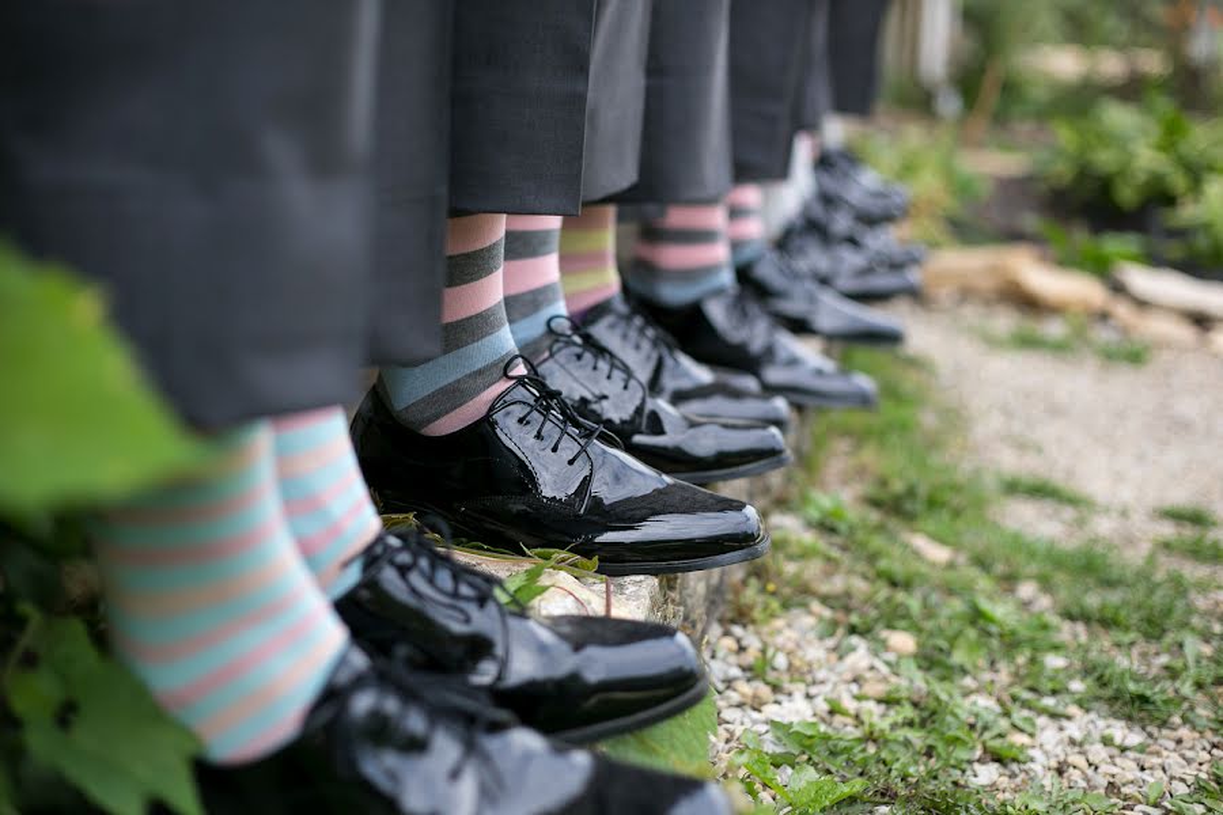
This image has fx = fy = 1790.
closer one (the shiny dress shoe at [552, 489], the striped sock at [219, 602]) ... The striped sock
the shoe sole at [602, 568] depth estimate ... 114.4 centimetres
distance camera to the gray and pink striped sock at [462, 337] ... 112.8 centimetres
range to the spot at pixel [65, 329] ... 69.6 centimetres
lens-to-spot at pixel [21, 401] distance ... 68.9 centimetres
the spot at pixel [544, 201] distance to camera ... 108.5 centimetres
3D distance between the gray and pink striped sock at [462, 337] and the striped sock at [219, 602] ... 32.4 centimetres
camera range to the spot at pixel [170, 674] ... 85.3 centimetres
